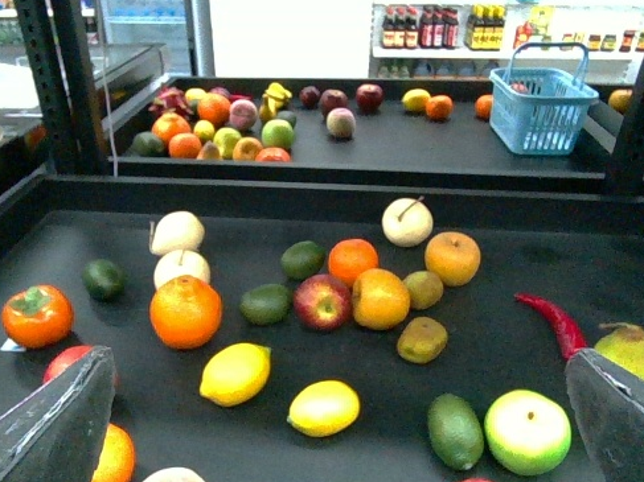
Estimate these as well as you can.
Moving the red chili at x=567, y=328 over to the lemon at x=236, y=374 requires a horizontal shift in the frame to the left.
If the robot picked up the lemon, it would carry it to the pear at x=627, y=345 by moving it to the right in the frame.
